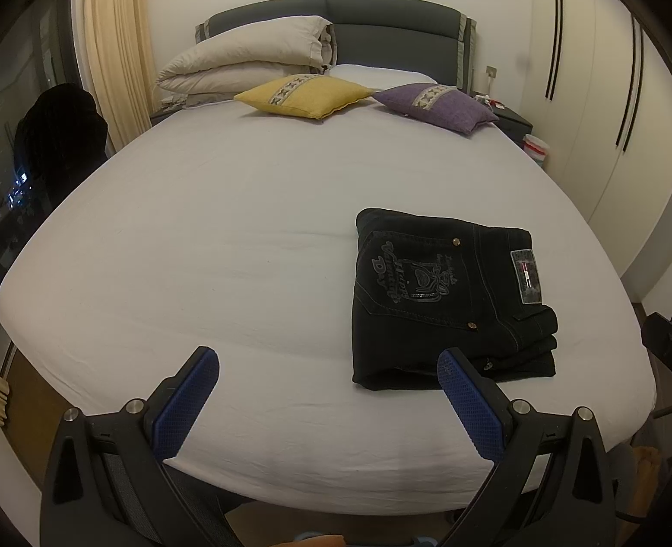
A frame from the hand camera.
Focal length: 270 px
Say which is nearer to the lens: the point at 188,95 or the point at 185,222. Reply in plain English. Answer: The point at 185,222 is the nearer one.
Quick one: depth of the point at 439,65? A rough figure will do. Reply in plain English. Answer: Approximately 1217mm.
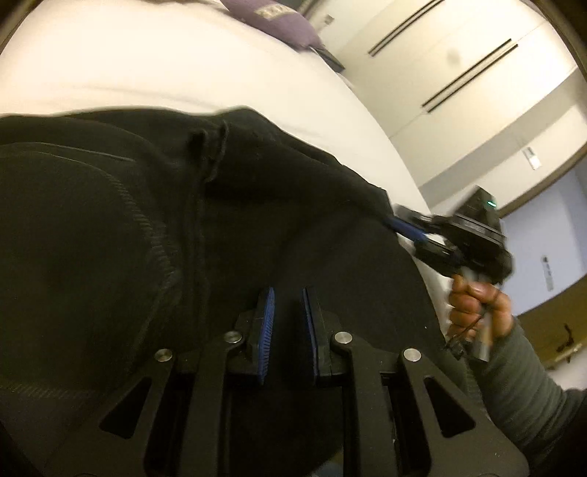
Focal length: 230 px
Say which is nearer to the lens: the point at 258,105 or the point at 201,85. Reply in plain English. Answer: The point at 201,85 is the nearer one.
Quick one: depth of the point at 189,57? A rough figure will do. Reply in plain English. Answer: Approximately 262mm.
